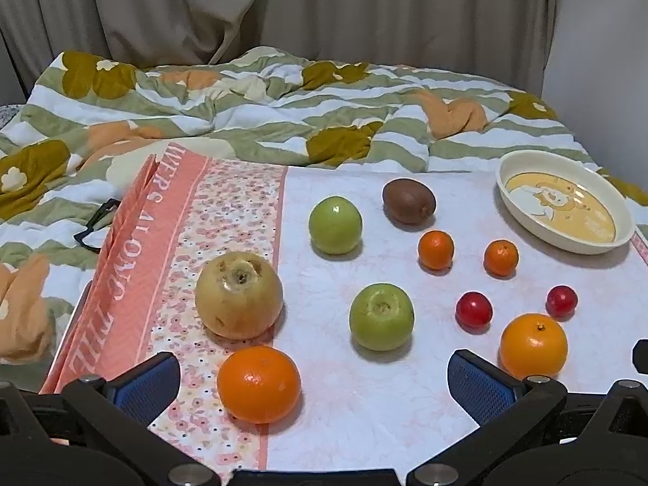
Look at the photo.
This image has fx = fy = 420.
Q1. Which sideways nudge to the green apple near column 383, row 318 is the risky one with the orange near column 258, row 381 nearby, left or right from the camera's view?
[A] right
[B] left
A1. B

Q2. If a robot sorting these two by position mixed up its rule and ordered them right-to-left instead of left-to-right, which comes first, the green apple or the orange near column 258, row 381?
[A] the orange
[B] the green apple
A2. B

